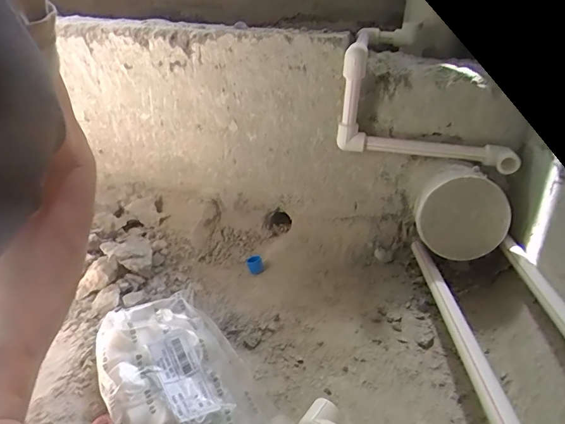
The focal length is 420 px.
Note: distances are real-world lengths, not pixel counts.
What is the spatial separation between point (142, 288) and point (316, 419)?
0.305m

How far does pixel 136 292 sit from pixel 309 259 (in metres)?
0.267

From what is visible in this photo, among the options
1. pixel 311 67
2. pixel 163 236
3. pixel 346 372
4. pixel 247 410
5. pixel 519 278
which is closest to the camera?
pixel 247 410

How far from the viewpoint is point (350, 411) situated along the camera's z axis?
41.4 cm

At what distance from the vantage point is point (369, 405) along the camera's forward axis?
42.0 cm

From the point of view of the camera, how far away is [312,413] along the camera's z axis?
0.384m

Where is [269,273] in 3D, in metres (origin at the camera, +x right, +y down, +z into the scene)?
(-0.019, 0.095, 0.638)

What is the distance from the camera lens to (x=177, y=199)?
2.430 ft

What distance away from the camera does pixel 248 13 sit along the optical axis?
1199mm

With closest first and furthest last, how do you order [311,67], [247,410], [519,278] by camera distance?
[247,410]
[519,278]
[311,67]

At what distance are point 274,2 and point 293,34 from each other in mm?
645

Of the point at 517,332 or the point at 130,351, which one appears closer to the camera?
the point at 130,351

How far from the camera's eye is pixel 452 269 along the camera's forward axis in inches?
23.51

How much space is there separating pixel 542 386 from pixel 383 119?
1.388 ft

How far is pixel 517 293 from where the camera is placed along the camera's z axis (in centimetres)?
51.5

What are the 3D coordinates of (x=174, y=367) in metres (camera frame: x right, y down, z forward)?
(-0.108, 0.155, 0.415)

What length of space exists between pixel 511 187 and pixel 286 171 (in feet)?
1.146

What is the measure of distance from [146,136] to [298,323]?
41.3cm

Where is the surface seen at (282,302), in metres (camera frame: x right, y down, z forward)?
(0.000, 0.126, 0.579)

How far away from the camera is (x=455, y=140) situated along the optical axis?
622 mm

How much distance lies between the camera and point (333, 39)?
59.7 centimetres

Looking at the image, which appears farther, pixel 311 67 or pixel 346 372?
pixel 311 67

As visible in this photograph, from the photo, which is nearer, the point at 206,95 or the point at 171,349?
the point at 171,349
